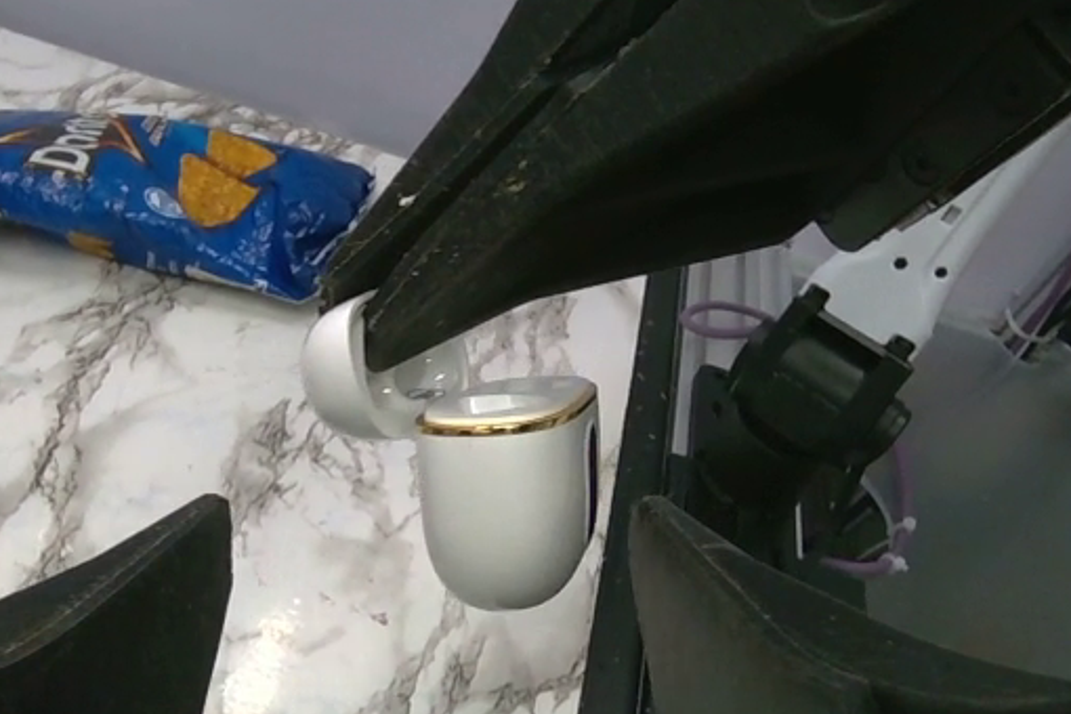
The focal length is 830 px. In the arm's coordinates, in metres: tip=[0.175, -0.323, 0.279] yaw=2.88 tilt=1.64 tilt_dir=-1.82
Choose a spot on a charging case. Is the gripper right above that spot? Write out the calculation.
Charging case: at (507, 500)
Spot straight below the gripper: (430, 518)
Gap right in the picture ≈ 0.005 m
Gap up in the picture ≈ -0.022 m (measured parallel to the ground, though from here the point appears above the landing spot)
Picture right, in the arm's axes = (cos(yaw), sin(yaw)) = (cos(2.88), sin(2.88)) = (-0.966, 0.259)
Picture up, in the arm's axes = (-sin(yaw), cos(yaw)) = (-0.259, -0.966)
Move = gap right * picture right + gap up * picture up = 0.005 * (-0.966, 0.259) + (-0.022) * (-0.259, -0.966) = (0.001, 0.023) m
Goal = tip + move = (0.175, -0.323) + (0.001, 0.023) = (0.176, -0.300) m
Distance to move = sqrt(0.001^2 + 0.023^2) = 0.023 m
Lined up (within 0.02 m)? 0.023 >= 0.02, so no
